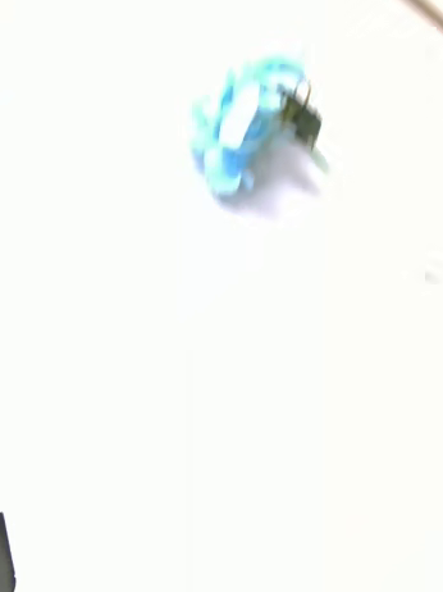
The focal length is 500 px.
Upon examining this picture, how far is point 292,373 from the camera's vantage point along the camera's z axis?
0.422m

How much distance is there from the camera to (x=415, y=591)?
0.401 metres

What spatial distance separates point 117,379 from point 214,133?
213mm

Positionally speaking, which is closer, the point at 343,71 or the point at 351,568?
the point at 351,568

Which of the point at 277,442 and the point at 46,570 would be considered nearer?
the point at 46,570

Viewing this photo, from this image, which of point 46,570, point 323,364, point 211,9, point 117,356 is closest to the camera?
point 46,570

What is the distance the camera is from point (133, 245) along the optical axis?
404 millimetres

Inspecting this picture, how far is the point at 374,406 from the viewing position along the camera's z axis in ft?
1.453

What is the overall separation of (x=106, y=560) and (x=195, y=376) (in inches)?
5.35

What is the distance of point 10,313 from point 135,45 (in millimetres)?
284

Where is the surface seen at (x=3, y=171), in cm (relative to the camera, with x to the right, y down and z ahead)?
(-16.5, -9.5, 38.2)

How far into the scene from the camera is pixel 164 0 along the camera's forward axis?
505mm

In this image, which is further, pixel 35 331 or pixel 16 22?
pixel 16 22

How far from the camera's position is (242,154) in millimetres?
425

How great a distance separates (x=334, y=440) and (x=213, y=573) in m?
0.141

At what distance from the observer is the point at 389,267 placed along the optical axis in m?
0.505

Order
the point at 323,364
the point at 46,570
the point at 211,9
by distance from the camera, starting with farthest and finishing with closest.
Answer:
the point at 211,9, the point at 323,364, the point at 46,570

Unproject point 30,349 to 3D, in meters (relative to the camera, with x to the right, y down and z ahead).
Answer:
(-0.131, 0.036, 0.349)

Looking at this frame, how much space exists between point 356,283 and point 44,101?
0.321 meters

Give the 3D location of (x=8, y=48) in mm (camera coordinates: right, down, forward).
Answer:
(-178, -207, 417)

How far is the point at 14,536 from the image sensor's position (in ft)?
1.020

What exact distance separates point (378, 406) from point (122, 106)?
1.146 ft

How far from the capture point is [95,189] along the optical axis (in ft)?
1.333
